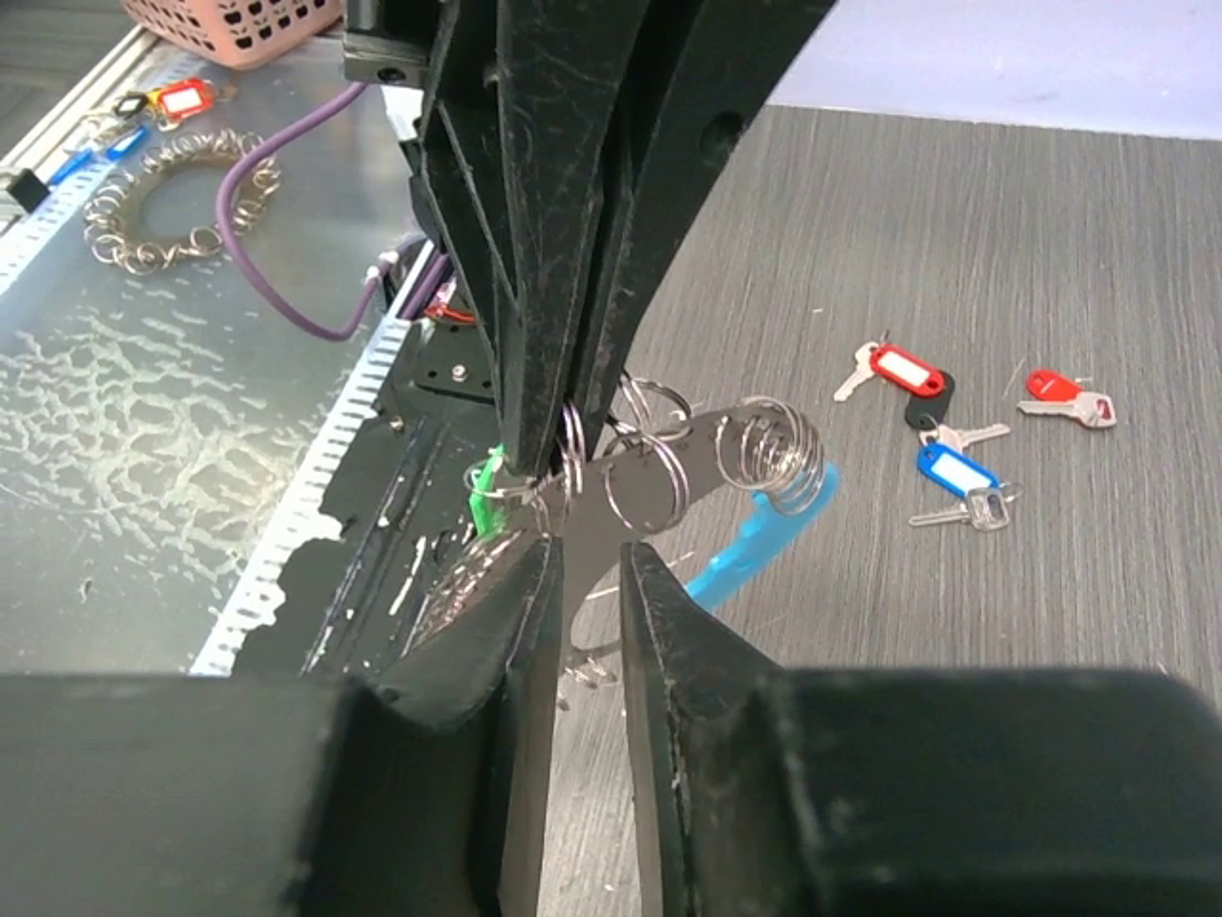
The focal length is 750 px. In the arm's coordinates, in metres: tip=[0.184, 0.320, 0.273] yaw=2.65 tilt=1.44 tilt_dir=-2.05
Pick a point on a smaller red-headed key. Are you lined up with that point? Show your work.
Smaller red-headed key: pixel (892, 363)
Going straight down, the gripper lands at: (627, 784)
Offset right in the image: about 0.173 m
Offset up in the image: about 0.242 m
Image right, in the arm's axes = (cos(yaw), sin(yaw)) = (cos(2.65), sin(2.65)) = (-0.882, 0.472)
Image up, in the arm's axes = (-sin(yaw), cos(yaw)) = (-0.472, -0.882)
Move = offset right * image right + offset up * image up = 0.173 * (-0.882, 0.472) + 0.242 * (-0.472, -0.882) = (-0.267, -0.132) m
Goal = tip + move = (0.184, 0.320) + (-0.267, -0.132) = (-0.083, 0.188) m
Distance to move = sqrt((-0.267)^2 + (-0.132)^2) = 0.298 m
Lined up (within 0.02 m)? 0.298 >= 0.02, so no
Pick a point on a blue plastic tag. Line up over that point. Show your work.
Blue plastic tag: pixel (940, 463)
Going straight down, the gripper lands at: (627, 784)
Offset right in the image: about 0.185 m
Offset up in the image: about 0.168 m
Image right, in the arm's axes = (cos(yaw), sin(yaw)) = (cos(2.65), sin(2.65)) = (-0.882, 0.472)
Image up, in the arm's axes = (-sin(yaw), cos(yaw)) = (-0.472, -0.882)
Move = offset right * image right + offset up * image up = 0.185 * (-0.882, 0.472) + 0.168 * (-0.472, -0.882) = (-0.242, -0.061) m
Goal = tip + move = (0.184, 0.320) + (-0.242, -0.061) = (-0.058, 0.259) m
Distance to move = sqrt((-0.242)^2 + (-0.061)^2) = 0.250 m
Lined up already (within 0.02 m)? 0.250 >= 0.02, so no
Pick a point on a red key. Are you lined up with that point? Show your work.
Red key: pixel (1051, 386)
Going straight down, the gripper lands at: (627, 784)
Offset right in the image: about 0.264 m
Offset up in the image: about 0.219 m
Image right, in the arm's axes = (cos(yaw), sin(yaw)) = (cos(2.65), sin(2.65)) = (-0.882, 0.472)
Image up, in the arm's axes = (-sin(yaw), cos(yaw)) = (-0.472, -0.882)
Move = offset right * image right + offset up * image up = 0.264 * (-0.882, 0.472) + 0.219 * (-0.472, -0.882) = (-0.336, -0.069) m
Goal = tip + move = (0.184, 0.320) + (-0.336, -0.069) = (-0.152, 0.251) m
Distance to move = sqrt((-0.336)^2 + (-0.069)^2) = 0.343 m
Lined up (within 0.02 m)? 0.343 >= 0.02, so no
